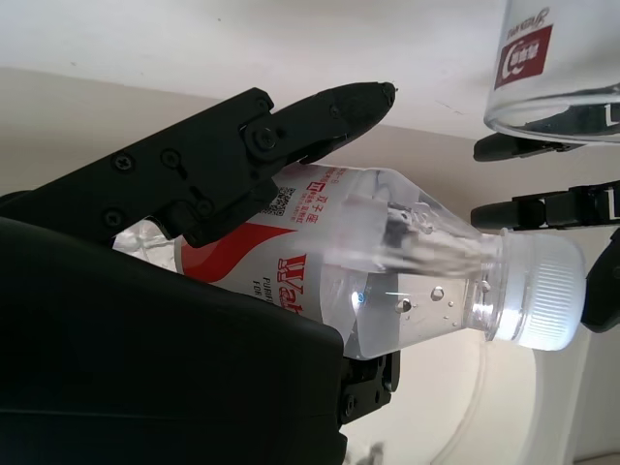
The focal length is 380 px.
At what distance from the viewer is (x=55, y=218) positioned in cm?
6.5

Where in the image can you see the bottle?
(407,280)

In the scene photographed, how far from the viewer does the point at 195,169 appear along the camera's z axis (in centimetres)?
7.9

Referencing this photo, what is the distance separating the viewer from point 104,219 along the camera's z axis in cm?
6.9
